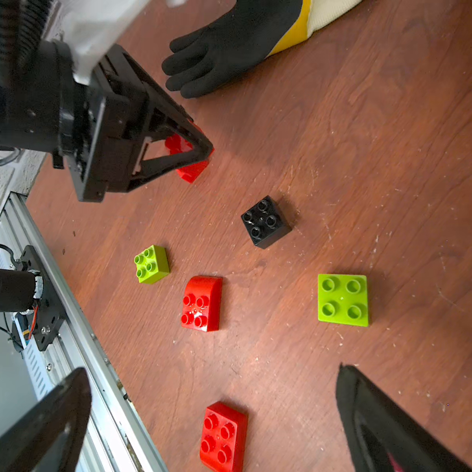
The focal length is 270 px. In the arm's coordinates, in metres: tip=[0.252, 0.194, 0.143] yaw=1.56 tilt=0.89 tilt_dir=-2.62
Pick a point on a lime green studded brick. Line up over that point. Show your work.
Lime green studded brick: at (343, 290)
Spot straight below the gripper: (310, 344)
Error right in the image ≈ 0.031 m
Error up in the image ≈ 0.035 m
Image right, in the arm's axes = (cos(yaw), sin(yaw)) = (cos(1.56), sin(1.56)) = (0.011, 1.000)
Image up, in the arm's axes = (-sin(yaw), cos(yaw)) = (-1.000, 0.011)
Move = error right × image right + error up × image up = 0.031 × (0.011, 1.000) + 0.035 × (-1.000, 0.011) = (-0.035, 0.031) m
Target = tip + move = (0.252, 0.194) + (-0.035, 0.031) = (0.217, 0.225) m
Length of the move = √((-0.035)² + 0.031²) = 0.047 m
Lined up already (within 0.02 m)? 0.047 ≥ 0.02, so no
